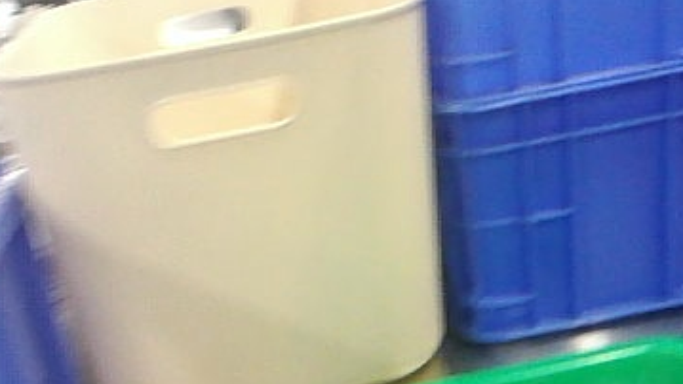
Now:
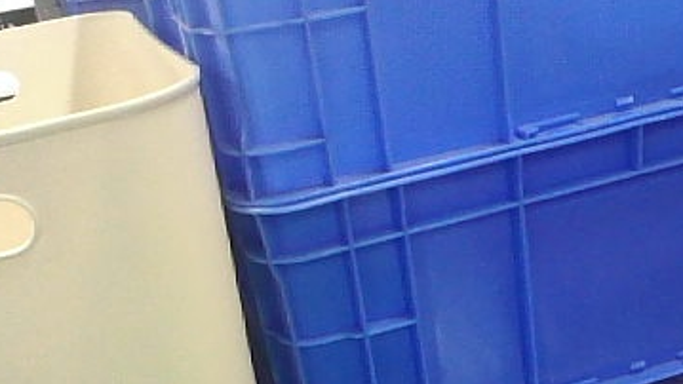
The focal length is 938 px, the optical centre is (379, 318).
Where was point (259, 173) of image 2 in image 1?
[457, 79]
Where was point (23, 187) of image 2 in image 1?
[290, 73]
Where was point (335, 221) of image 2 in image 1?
[513, 122]
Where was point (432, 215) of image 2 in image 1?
[595, 122]
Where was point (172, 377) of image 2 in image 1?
[379, 235]
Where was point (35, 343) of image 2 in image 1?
[284, 197]
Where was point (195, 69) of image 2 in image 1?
out of view
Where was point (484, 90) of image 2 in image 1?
[647, 17]
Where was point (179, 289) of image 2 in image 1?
[392, 165]
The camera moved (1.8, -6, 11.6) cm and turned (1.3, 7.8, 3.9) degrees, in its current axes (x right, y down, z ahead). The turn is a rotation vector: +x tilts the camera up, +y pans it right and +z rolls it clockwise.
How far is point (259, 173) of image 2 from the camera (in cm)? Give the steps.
Match in image 1: (457, 79)
Lens distortion: small
Without the rotation = (457, 79) rotated by (-1.3, -7.8, -3.9) degrees = (313, 101)
Disparity in y = 101 − 173 = -72 px
Pixels from centre = 101 − 318 = -217 px
Depth = (focal length × move down − pixels from centre × move ahead) / disparity = (938 × (-6) − (-217) × 11.6) / (-72) = (-5628 − (-2517.2)) / (-72) = -3110.8 / (-72) = 43.2 cm
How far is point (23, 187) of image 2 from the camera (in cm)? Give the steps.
Match in image 1: (290, 73)
Lens distortion: small
Without the rotation = (290, 73) rotated by (-1.3, -7.8, -3.9) degrees = (143, 101)
Disparity in x = 143 − 23 = 120 px
Pixels from centre = 143 − 379 = -236 px
Depth = (focal length × move right − pixels from centre × move ahead) / disparity = (938 × 1.8 − (-236) × 11.6) / 120 = (1688.4 − (-2737.6)) / 120 = 4426 / 120 = 36.9 cm
